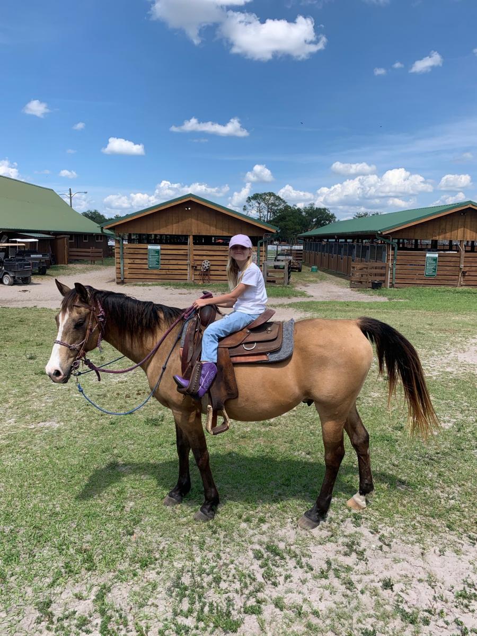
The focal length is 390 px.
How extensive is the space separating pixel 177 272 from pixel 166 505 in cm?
1993

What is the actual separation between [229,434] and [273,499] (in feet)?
5.06

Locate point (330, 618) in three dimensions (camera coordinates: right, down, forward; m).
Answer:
(0.63, 2.07, 2.70)

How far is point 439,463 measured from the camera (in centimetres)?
464

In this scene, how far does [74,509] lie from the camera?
3812 mm

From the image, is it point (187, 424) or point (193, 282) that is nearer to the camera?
point (187, 424)

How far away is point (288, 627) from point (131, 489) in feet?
7.03

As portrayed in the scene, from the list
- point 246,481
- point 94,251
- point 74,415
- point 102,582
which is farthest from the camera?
point 94,251

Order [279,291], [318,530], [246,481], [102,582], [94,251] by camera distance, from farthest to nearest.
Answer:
[94,251] → [279,291] → [246,481] → [318,530] → [102,582]

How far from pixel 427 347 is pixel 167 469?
7388 mm

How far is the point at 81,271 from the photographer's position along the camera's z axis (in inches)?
1110

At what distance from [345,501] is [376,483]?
48cm

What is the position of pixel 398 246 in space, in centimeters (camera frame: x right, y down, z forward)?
(975, -434, 2380)

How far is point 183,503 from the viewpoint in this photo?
3.98 meters

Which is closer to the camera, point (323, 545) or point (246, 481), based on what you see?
point (323, 545)

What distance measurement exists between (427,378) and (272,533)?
5.10 metres

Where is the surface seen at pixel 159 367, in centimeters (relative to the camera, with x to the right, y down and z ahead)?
(-77, 48, 383)

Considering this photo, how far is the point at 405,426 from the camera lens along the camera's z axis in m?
5.66

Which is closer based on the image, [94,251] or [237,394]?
[237,394]

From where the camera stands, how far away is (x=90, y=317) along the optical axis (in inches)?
144

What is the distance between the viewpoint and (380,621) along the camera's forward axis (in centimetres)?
268

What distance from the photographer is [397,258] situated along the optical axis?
70.7 feet

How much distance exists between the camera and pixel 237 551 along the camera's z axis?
3.33m
